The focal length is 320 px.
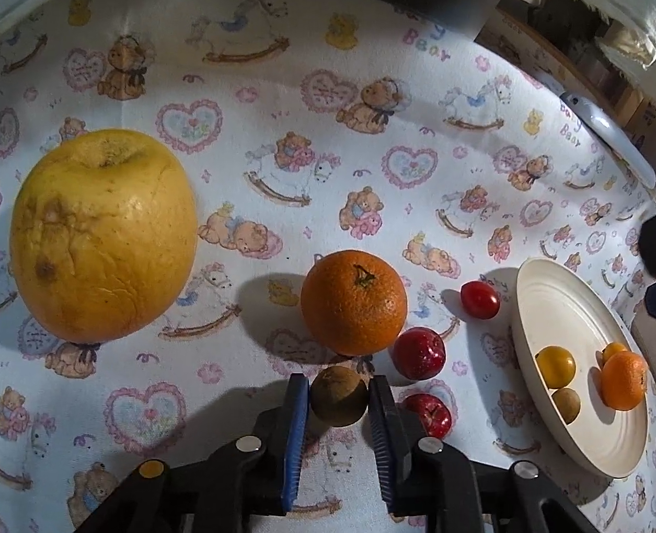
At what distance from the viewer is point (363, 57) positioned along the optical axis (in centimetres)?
13.3

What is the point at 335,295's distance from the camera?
5.21 inches

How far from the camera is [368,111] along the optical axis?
160 mm

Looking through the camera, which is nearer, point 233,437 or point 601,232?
point 233,437

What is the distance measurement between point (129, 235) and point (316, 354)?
0.10m

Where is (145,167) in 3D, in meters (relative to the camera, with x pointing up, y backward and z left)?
(0.037, -0.098, 0.065)

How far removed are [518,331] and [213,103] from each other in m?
0.21

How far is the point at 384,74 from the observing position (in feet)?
0.46

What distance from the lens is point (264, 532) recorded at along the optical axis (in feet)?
0.28

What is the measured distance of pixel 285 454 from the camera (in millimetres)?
69

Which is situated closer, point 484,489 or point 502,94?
point 484,489

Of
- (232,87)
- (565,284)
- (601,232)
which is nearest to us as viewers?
(232,87)

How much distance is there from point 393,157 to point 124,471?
0.21 meters

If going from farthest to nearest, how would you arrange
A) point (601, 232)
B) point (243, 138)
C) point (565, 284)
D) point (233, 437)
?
point (601, 232)
point (565, 284)
point (243, 138)
point (233, 437)

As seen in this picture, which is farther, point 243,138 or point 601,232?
point 601,232

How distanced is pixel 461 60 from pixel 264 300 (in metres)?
0.17

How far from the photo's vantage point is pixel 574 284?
24.4 cm

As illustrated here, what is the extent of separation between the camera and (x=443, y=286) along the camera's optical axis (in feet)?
0.68

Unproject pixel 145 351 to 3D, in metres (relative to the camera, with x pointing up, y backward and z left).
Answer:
(-0.036, -0.122, 0.082)

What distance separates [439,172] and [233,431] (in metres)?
0.19

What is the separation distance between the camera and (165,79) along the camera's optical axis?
0.13 m

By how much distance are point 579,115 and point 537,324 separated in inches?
6.59

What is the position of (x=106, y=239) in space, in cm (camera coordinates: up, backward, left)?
(1.0, -8.3, 6.9)
